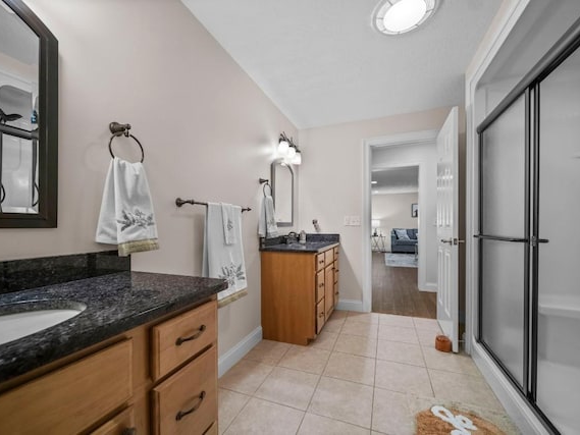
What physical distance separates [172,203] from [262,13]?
125cm

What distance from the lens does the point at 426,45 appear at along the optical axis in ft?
5.50

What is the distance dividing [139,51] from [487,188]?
7.74 feet

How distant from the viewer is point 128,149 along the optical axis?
114 centimetres

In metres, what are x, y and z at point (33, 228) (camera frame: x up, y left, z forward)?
(-0.04, 0.85, 0.83)

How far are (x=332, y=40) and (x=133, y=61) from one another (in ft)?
4.08

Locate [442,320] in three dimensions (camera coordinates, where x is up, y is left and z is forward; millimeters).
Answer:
(-955, -1423, 2190)

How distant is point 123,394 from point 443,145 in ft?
8.71

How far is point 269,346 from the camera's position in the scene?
204cm

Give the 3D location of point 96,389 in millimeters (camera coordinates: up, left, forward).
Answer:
(-354, 396, 507)

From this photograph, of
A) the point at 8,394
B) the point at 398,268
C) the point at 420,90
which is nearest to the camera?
the point at 8,394

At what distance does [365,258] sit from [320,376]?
151 centimetres

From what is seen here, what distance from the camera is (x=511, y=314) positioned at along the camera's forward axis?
1.59 m

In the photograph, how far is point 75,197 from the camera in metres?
0.94

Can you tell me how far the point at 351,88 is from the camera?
7.30ft

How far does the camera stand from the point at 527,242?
1.25m

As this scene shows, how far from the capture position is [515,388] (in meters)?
1.27

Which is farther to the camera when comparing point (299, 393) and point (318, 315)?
point (318, 315)

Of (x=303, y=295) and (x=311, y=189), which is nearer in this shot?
(x=303, y=295)

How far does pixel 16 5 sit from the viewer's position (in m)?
0.80

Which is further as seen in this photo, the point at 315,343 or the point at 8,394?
the point at 315,343

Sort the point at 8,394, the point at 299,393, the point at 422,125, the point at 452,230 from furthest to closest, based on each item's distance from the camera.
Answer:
the point at 422,125 > the point at 452,230 > the point at 299,393 > the point at 8,394

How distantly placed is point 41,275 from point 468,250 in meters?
2.47
